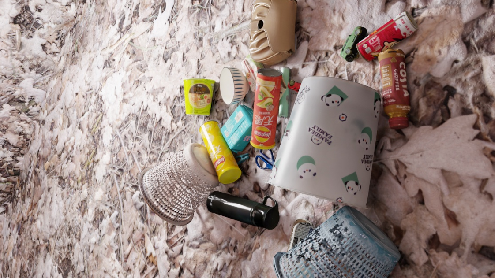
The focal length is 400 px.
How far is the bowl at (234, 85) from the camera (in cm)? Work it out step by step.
Opposite edges: (233, 67), (233, 103)
True size: about 11.3 cm
Size in the image = 103 - 67 = 36 px
Depth = focal length * true size / size in the image = 400 * 11.3 / 36 = 125.6 cm
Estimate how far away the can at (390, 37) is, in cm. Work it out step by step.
Opposite edges: (359, 53), (413, 19)
True size: about 14.9 cm
Size in the image = sqrt((413 - 359)^2 + (53 - 19)^2) = 64 px
Depth = focal length * true size / size in the image = 400 * 14.9 / 64 = 93.1 cm
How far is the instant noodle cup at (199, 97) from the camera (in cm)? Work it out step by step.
Opposite edges: (199, 78), (199, 115)
True size: about 12.5 cm
Size in the image = 115 - 78 = 37 px
Depth = focal length * true size / size in the image = 400 * 12.5 / 37 = 135.1 cm
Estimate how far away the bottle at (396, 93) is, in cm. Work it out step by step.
Opposite edges: (390, 48), (399, 129)
True size: about 18.1 cm
Size in the image = sqrt((399 - 390)^2 + (129 - 48)^2) = 81 px
Depth = focal length * true size / size in the image = 400 * 18.1 / 81 = 89.4 cm
